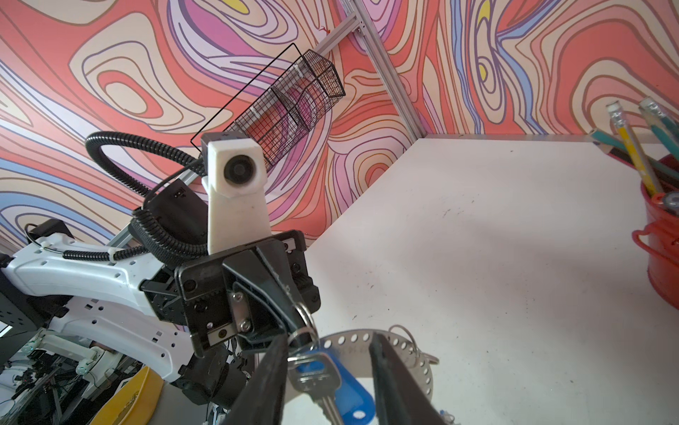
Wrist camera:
In the wrist camera view, aligning the jaws with the key takes a move of 0.2 inches left and 0.8 inches down.
